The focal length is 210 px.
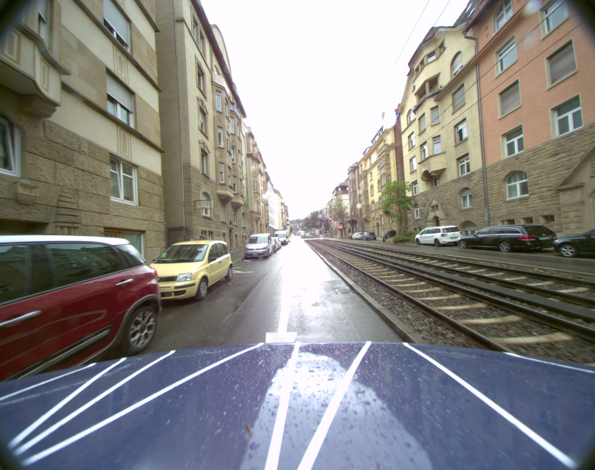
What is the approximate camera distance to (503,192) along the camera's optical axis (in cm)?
1628

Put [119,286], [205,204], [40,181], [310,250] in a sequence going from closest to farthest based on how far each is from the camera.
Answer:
1. [119,286]
2. [40,181]
3. [205,204]
4. [310,250]

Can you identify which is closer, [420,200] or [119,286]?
[119,286]

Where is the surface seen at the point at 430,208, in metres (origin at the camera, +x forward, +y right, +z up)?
(25.12, 15.82, 3.41)

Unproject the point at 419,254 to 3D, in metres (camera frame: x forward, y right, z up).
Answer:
(13.04, 7.58, -1.06)

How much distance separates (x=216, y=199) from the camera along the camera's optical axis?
17.9m

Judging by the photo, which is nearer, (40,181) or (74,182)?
(40,181)

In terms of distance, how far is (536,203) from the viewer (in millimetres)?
14088

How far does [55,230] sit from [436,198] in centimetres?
2913

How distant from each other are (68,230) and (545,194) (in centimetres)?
2403

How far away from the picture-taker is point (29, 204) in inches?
208

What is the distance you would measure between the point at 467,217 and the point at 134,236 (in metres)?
25.6

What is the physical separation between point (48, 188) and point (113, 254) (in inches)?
218

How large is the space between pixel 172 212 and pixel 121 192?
5.19 metres

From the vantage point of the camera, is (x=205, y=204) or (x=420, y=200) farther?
(x=420, y=200)

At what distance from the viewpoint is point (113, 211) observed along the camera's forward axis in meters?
7.77

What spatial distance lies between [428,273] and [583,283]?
3.46 m

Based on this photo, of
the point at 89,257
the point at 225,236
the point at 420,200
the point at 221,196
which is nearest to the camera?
the point at 89,257

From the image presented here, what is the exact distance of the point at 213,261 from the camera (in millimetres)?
6312

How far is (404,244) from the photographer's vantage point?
73.8ft

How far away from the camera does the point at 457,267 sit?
9.11 m

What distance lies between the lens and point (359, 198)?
179 ft

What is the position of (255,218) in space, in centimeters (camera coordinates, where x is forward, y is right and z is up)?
(3385, -701, 307)
